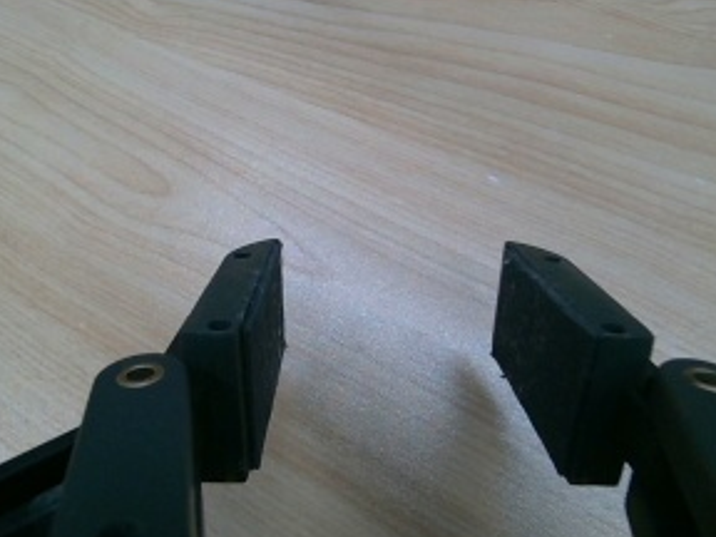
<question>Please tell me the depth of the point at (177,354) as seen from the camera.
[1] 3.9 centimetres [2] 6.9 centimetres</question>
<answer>2</answer>
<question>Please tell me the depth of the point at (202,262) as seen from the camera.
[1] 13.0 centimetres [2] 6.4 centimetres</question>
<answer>1</answer>
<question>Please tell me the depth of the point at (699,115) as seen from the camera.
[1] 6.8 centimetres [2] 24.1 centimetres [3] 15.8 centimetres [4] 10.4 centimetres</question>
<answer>3</answer>
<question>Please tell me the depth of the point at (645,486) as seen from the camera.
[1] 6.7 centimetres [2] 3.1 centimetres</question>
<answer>1</answer>
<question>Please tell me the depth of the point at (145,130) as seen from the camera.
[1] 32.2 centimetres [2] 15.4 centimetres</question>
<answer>2</answer>
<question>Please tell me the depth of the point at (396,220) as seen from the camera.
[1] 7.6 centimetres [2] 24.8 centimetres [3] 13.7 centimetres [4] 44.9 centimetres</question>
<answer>3</answer>
